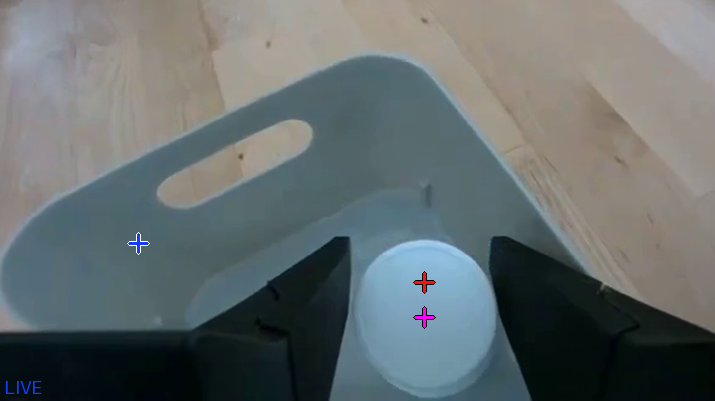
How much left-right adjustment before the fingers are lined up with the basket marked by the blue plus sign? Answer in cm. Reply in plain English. Best guess: 9.8 cm left.
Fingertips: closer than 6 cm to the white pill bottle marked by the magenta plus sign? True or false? true
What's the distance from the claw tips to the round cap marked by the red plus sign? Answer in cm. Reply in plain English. 1.8 cm.
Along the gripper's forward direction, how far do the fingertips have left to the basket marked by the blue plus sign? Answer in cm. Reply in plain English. It's 2.8 cm.
